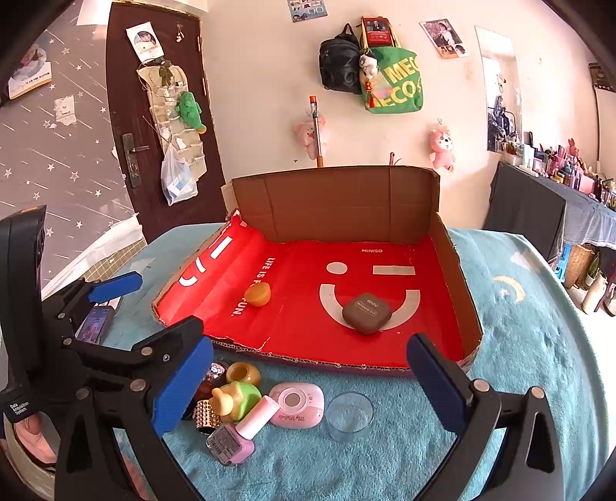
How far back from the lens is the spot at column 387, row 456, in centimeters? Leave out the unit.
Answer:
14.1
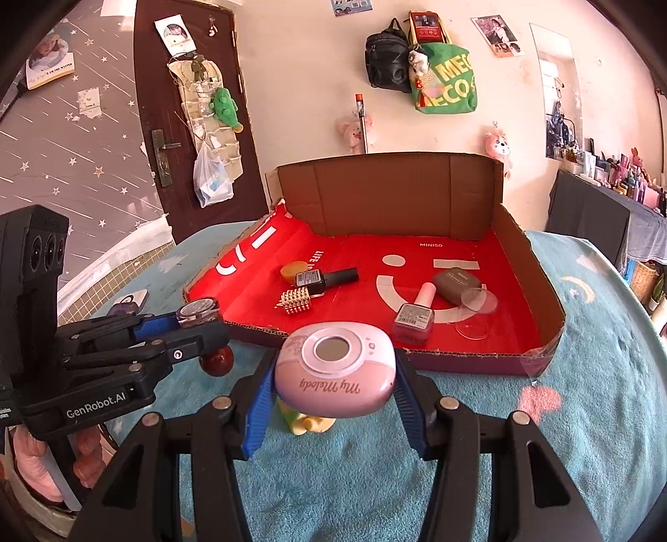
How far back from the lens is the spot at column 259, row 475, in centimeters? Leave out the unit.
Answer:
14.2
